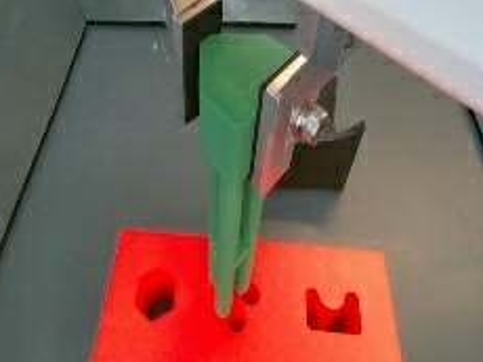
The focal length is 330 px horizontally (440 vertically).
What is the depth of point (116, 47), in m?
0.500
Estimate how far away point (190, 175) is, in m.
0.385
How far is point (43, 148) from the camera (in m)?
0.415
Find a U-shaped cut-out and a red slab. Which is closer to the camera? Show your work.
U-shaped cut-out: pixel (347, 318), depth: about 27.4 cm
Red slab: pixel (311, 348), depth: about 24.5 cm
Compare the depths: 24.5 < 27.4
Closer to the camera: red slab
